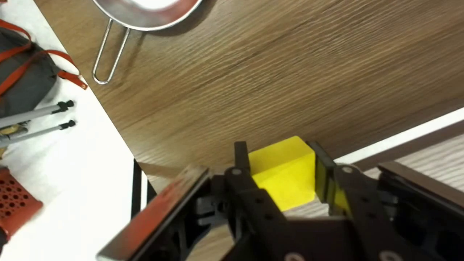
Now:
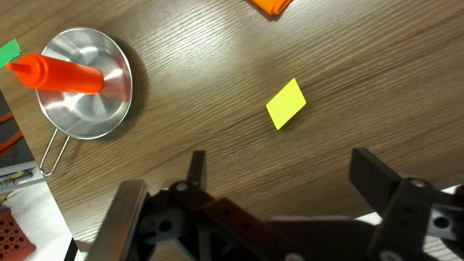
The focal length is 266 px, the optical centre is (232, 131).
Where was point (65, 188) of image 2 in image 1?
[121, 102]
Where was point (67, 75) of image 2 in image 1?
out of view
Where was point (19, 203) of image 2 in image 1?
[16, 161]
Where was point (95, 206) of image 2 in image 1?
[162, 120]
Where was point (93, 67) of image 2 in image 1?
out of view
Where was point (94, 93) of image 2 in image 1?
out of view
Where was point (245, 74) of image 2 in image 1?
out of view
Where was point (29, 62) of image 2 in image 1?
out of view
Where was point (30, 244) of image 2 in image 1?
[36, 201]
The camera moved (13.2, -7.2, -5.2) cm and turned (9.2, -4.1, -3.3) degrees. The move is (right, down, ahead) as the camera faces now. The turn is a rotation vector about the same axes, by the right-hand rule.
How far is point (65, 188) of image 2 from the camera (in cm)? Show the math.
Match in image 1: (121, 102)
Lens distortion: small
Without the rotation = (121, 102) rotated by (-9.2, 4.1, 3.3) degrees = (144, 139)
Parallax in x = 144 − 65 = 79 px
Pixels from centre = 144 − 232 = -88 px
Depth = (focal length × move right − pixels from centre × move ahead) / parallax = (266 × 13.2 − (-88) × (-5.2)) / 79 = (3511.2 − 457.6) / 79 = 3053.6 / 79 = 38.7 cm
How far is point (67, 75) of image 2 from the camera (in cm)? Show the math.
Match in image 1: out of view, so can't triangulate
Depth by eye ≈ 29.1 cm
